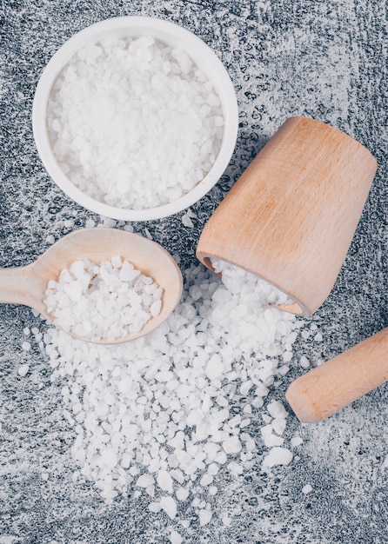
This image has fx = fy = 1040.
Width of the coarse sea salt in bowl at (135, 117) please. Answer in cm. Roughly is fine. 9 centimeters
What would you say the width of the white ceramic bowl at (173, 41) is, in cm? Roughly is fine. 9 centimeters
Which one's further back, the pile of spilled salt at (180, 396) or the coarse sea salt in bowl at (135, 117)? the pile of spilled salt
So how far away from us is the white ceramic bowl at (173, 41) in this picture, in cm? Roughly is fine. 44 centimeters
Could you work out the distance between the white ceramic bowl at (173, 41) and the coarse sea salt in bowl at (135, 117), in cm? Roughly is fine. 4 centimeters
